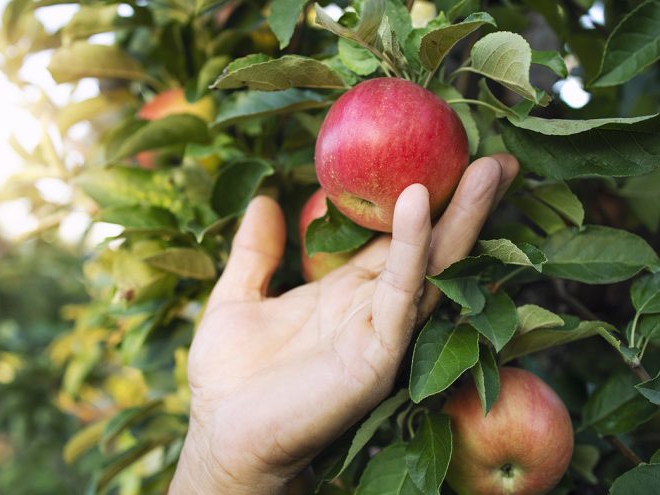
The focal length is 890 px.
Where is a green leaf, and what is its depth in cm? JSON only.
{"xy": [280, 75], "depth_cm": 44.3}
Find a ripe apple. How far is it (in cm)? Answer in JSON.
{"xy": [388, 149], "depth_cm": 41.5}
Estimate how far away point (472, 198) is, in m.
0.418
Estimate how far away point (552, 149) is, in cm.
43.4
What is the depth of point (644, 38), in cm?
46.7
